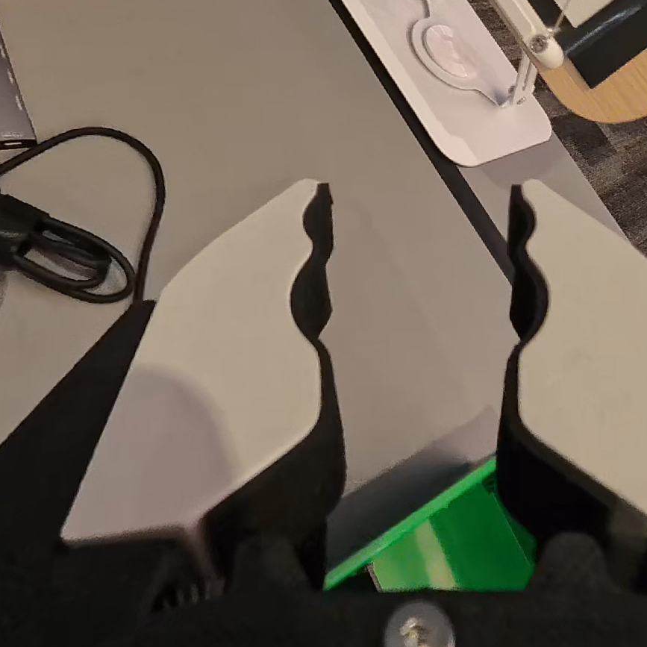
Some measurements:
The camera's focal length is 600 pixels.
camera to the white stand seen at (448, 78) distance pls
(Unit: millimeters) 510
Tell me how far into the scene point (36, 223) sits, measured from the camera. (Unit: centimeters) 32.5
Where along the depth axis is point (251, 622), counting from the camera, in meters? 0.058
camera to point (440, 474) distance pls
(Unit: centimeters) 37.9
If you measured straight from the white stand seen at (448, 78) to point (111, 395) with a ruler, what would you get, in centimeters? 50.4
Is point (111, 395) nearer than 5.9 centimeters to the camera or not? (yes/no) No
